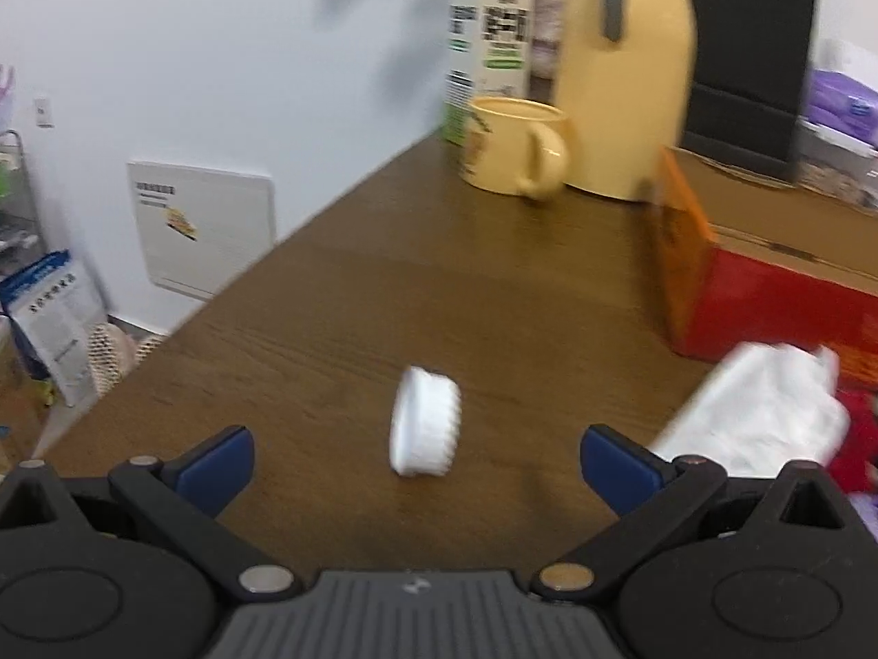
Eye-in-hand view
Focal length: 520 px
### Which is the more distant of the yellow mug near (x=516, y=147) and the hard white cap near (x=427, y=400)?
the yellow mug

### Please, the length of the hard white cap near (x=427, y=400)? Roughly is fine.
4 cm

